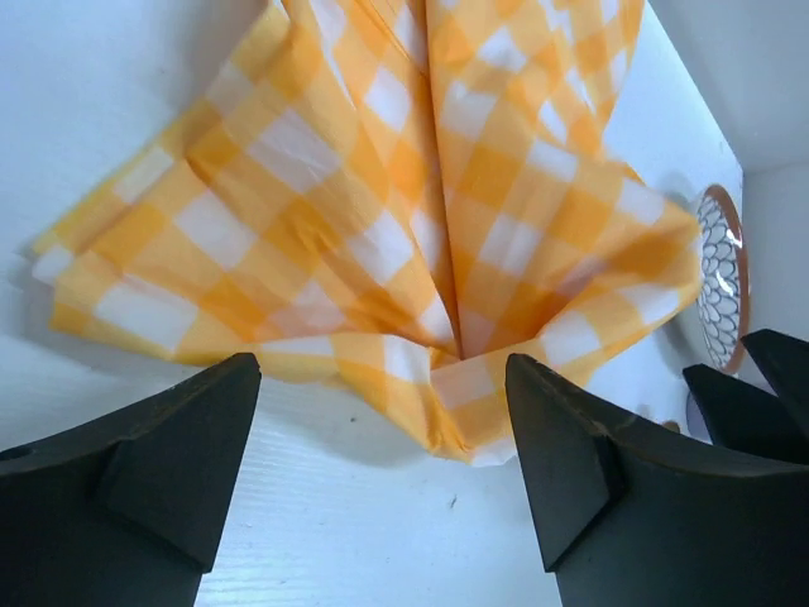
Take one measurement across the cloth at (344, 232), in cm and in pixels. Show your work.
True size ≈ 27.7 cm
Opposite edges: (48, 232), (697, 232)
Apparent size = 697 - 48 = 649 px
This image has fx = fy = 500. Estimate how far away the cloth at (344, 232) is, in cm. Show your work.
Distance from the camera = focal length · true size / apparent size = 500 · 27.7 / 649 = 21.3 cm
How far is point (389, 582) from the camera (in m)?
0.24
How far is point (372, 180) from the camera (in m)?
0.20
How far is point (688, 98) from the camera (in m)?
0.58
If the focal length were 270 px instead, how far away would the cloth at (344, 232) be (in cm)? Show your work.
Distance from the camera = focal length · true size / apparent size = 270 · 27.7 / 649 = 11.5 cm
